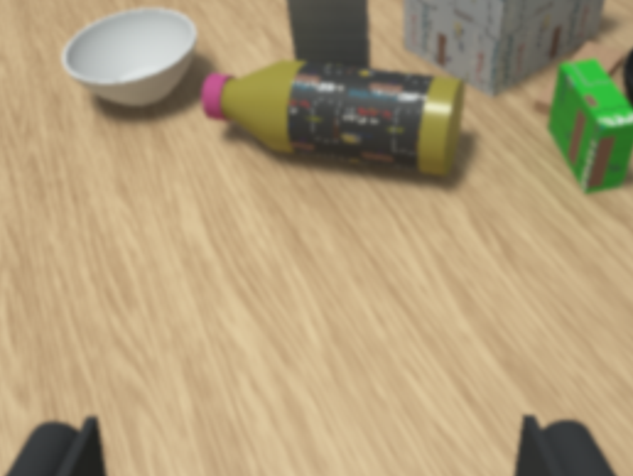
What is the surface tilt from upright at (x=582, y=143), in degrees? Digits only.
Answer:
0
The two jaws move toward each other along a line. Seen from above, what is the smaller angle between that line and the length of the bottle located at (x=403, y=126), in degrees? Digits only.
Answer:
20
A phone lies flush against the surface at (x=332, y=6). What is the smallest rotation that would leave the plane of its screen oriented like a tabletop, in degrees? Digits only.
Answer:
90
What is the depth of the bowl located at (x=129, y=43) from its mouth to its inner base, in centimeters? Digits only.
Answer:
3.5
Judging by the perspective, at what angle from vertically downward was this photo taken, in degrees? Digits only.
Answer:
44
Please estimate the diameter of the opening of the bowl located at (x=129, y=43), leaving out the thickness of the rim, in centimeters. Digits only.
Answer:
9.3
